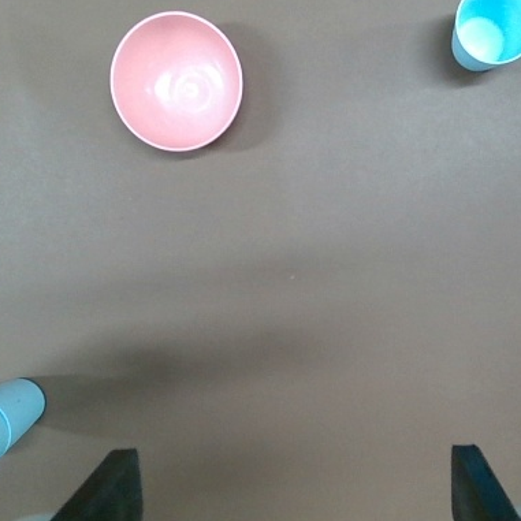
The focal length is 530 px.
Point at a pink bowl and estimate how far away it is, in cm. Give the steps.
Position in the image: (175, 67)
Endpoints: (177, 11), (177, 151)
Apparent size = 151 - 11 = 140 px
Real size ~ 13.9 cm
Distance from the camera = focal length * real size / apparent size = 530 * 13.9 / 140 = 52.6 cm
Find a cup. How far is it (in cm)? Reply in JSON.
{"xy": [498, 22], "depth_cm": 54.0}
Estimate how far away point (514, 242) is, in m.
0.58
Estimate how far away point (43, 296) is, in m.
0.62
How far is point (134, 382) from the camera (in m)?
0.63
